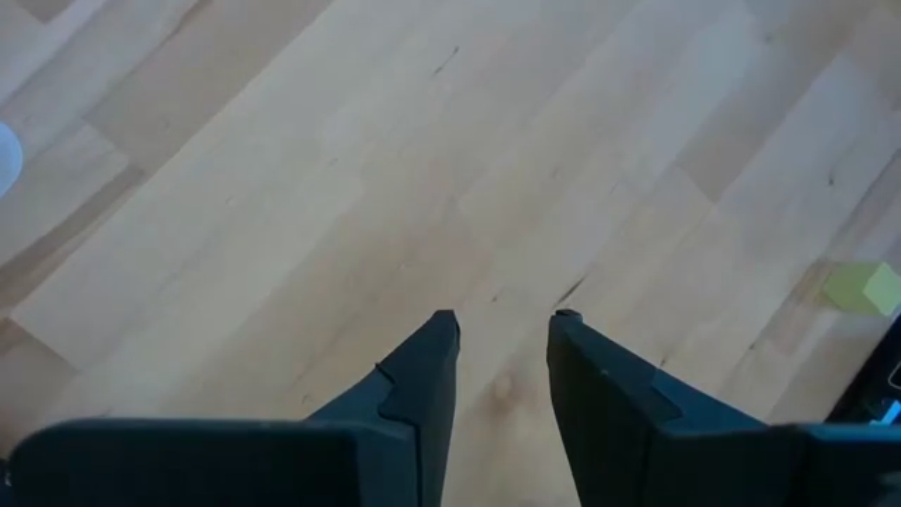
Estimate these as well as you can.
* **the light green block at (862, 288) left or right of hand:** Right
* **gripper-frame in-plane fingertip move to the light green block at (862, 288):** 0.292 metres right and 0.080 metres down
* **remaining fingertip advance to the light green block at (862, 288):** 0.212 metres
